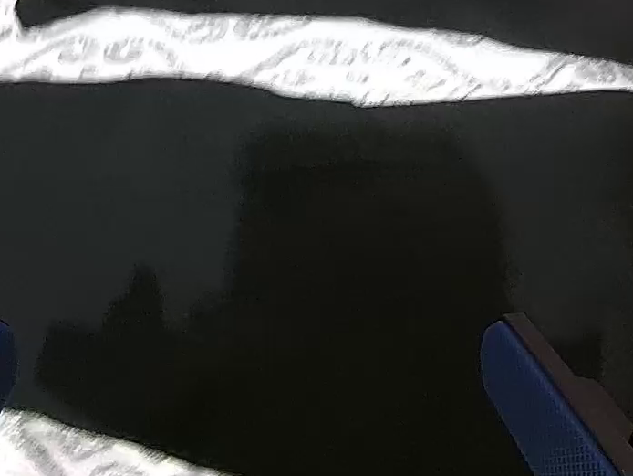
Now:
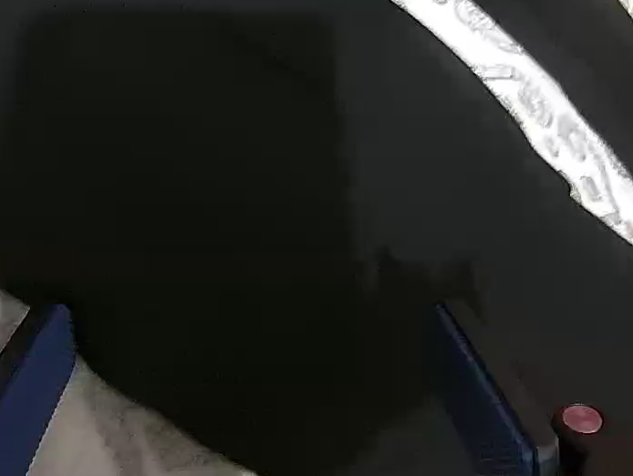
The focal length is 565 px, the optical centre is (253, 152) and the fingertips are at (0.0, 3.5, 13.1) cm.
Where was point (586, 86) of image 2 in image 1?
[408, 4]
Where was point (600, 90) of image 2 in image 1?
out of view
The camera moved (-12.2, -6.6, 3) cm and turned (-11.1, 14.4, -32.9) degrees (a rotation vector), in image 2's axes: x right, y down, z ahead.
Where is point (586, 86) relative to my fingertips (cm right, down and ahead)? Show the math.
In image 1: (408, 4)
Lens distortion: too large to triangulate
Depth ≈ 25.2 cm
Right of the camera ≈ 17.1 cm
Down from the camera ≈ -3.4 cm
From the fingertips = (right, down, depth) - fingertips = (17.1, -3.4, 25.2) - (0.0, 3.5, 13.1) = (17.1, -6.9, 12.1) cm
Between the fingers? no
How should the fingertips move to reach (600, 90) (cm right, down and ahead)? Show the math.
In image 1: out of view, so can't triangulate
Depth ≈ 25.2 cm
Right of the camera ≈ 18.0 cm
Down from the camera ≈ -3.2 cm
From the fingertips = (right, down, depth) - fingertips = (18.0, -3.2, 25.2) - (0.0, 3.5, 13.1) = (18.0, -6.7, 12.1) cm
Between the fingers? no
